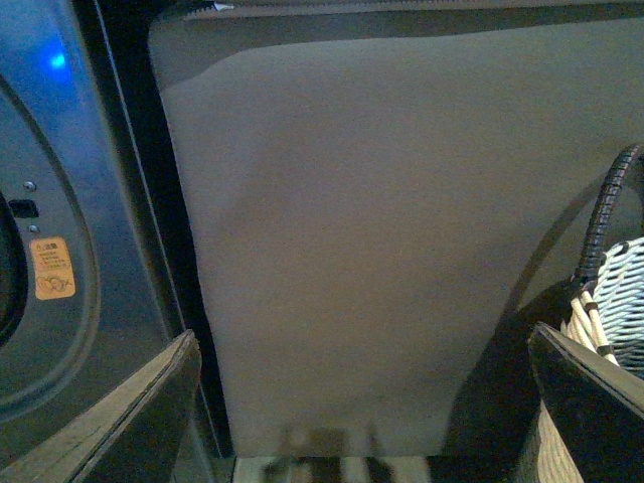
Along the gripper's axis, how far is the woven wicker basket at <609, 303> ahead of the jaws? 20.9cm in the pointing direction.
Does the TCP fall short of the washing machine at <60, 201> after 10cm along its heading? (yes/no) Yes.
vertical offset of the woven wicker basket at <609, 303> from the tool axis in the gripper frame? Go 15.4cm down.
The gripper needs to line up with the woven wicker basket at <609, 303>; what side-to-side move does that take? Looks like 25.0cm right.
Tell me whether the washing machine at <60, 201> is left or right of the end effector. For the washing machine at <60, 201>, it's left.
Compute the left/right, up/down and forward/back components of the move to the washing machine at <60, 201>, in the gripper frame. Shift 21.7cm left, 5.8cm down and 21.5cm forward.
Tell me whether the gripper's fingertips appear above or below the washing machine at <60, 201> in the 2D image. The gripper's fingertips appear below the washing machine at <60, 201> in the 2D image.
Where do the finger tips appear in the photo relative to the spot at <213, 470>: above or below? The finger tips appear above the spot at <213, 470> in the photo.
